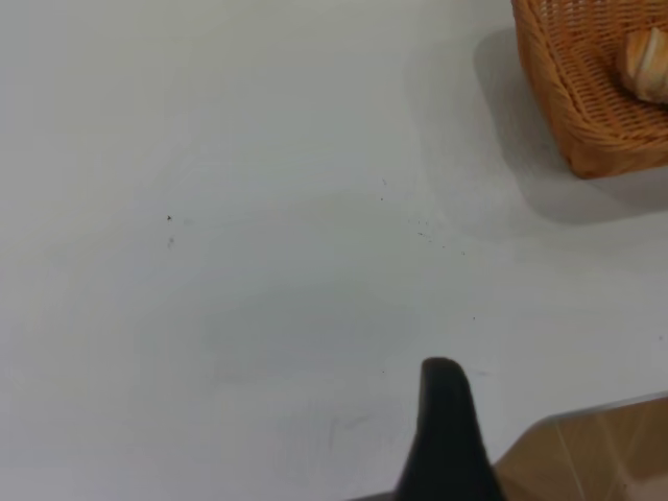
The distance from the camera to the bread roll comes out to 49.2 cm.
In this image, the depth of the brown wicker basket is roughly 53.9 cm.
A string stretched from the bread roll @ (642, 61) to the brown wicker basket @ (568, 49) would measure 6.6 cm.
